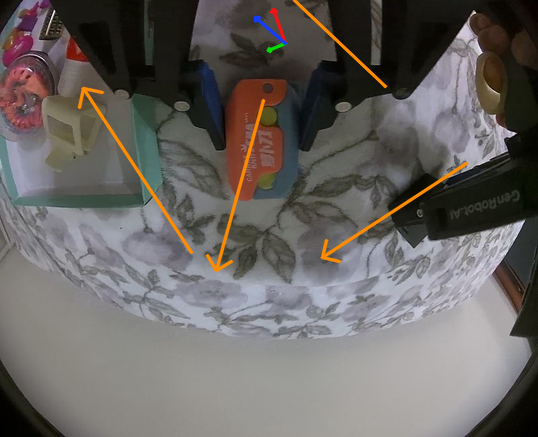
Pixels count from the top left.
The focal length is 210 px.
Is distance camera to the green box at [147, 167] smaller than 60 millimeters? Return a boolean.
false
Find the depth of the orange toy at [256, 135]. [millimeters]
105 millimeters
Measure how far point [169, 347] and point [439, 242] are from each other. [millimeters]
403 millimeters
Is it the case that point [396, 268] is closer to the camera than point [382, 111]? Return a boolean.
false
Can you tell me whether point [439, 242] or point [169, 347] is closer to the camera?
point [439, 242]
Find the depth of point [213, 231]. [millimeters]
162 millimeters
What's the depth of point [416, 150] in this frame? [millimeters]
134 millimeters
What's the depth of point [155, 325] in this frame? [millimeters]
244 millimeters
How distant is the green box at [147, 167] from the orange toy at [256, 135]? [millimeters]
68 millimeters
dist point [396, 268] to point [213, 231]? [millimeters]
216 millimeters
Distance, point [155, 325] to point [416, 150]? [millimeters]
393 millimeters
